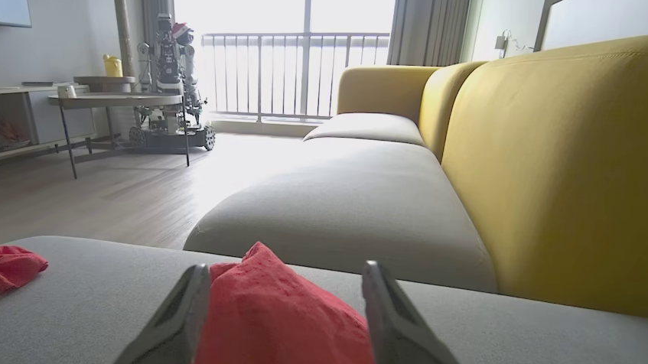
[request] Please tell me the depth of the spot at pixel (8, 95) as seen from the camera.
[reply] Estimated at 2.2 m.
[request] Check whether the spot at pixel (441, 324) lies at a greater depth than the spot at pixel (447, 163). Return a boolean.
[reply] false
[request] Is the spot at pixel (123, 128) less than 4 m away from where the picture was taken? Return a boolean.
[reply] true
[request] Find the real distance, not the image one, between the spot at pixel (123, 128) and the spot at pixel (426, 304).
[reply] 3.3 m
